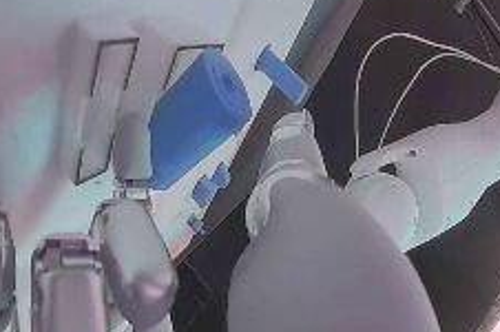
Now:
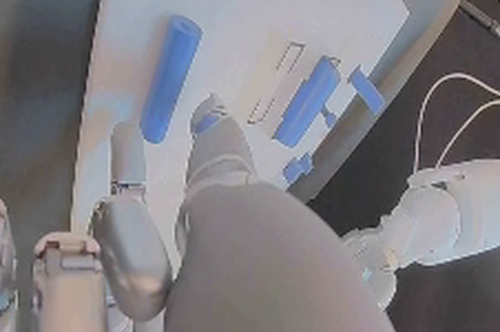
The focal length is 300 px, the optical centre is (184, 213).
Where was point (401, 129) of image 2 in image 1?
[333, 109]
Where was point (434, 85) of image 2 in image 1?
[369, 49]
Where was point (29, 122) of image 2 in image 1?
out of view
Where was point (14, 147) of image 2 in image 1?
out of view
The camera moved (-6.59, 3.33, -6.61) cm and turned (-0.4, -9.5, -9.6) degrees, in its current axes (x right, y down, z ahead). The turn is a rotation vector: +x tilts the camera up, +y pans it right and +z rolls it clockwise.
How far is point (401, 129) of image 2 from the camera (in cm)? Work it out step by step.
Match in image 1: (333, 109)
Lens distortion: too large to triangulate
Estimated depth ~ 65.7 cm
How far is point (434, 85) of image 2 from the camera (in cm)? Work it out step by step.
Match in image 1: (369, 49)
Lens distortion: too large to triangulate
Estimated depth ~ 56.7 cm
